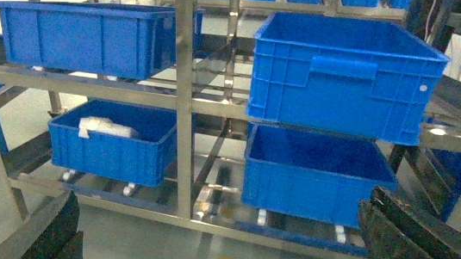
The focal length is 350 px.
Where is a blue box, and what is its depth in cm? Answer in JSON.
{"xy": [312, 175], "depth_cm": 101.7}
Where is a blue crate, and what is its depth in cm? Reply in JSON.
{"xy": [351, 77], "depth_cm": 62.2}
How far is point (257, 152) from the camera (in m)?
1.289
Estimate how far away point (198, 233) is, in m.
1.358
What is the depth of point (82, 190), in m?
1.167
